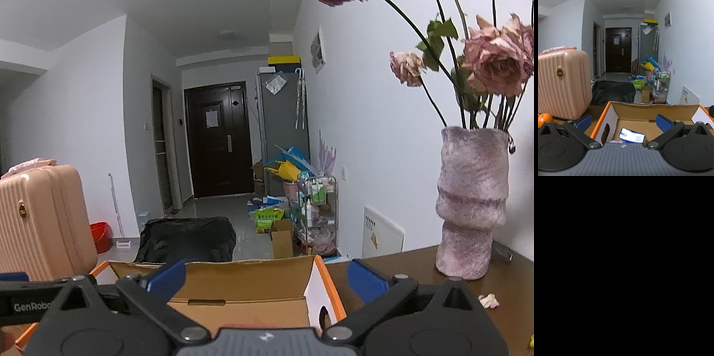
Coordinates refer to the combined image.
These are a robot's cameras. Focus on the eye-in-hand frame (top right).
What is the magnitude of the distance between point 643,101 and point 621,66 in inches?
114.37

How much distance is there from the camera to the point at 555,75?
0.785ft

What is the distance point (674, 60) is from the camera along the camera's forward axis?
1.57 m

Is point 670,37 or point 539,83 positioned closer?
point 539,83

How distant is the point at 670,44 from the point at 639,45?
102.9cm

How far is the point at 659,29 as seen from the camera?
2317mm

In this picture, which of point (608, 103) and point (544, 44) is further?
point (544, 44)

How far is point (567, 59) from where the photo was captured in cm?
22.8

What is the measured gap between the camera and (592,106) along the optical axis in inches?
16.19

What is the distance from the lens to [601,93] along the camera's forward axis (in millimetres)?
1115

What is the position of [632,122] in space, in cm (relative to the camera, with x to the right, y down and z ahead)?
(2.0, 11.5, 32.0)

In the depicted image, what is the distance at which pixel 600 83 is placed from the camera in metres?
1.15

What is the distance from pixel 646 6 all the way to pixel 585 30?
2.02m

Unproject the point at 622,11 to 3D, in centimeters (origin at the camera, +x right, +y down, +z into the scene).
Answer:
(-12.5, -303.7, 317.1)

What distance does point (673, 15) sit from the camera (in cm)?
132.9

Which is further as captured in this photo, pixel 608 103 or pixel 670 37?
pixel 670 37

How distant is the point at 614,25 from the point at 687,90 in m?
4.07

